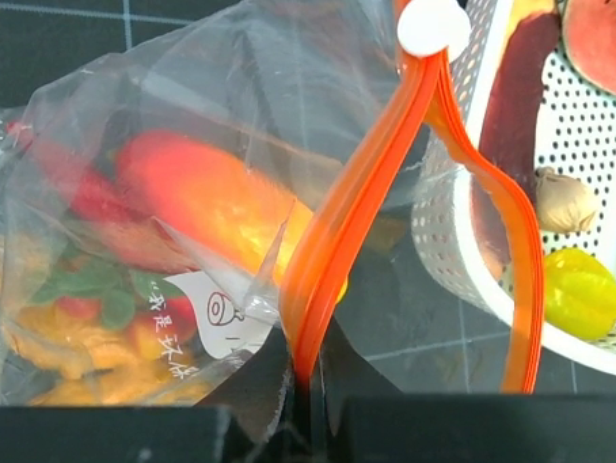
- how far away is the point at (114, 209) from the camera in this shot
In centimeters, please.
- 26.3 centimetres
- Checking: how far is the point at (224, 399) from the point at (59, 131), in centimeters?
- 24.2 centimetres
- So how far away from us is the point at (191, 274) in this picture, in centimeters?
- 26.7 centimetres
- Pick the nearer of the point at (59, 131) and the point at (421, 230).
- the point at (59, 131)
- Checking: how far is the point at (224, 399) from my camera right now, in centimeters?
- 8.3 centimetres
